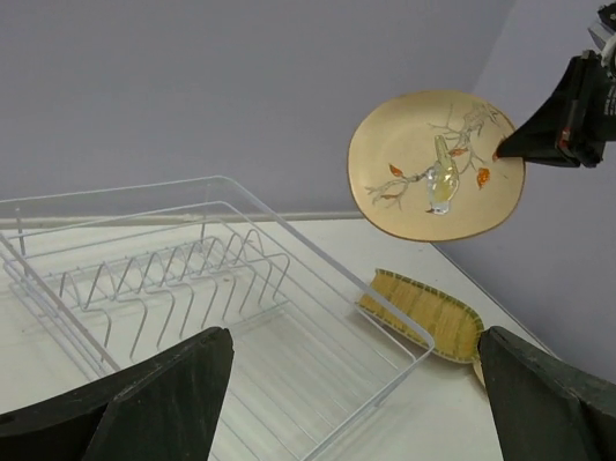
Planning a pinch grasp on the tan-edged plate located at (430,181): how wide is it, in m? ~0.194 m
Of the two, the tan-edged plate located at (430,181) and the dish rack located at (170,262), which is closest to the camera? The tan-edged plate
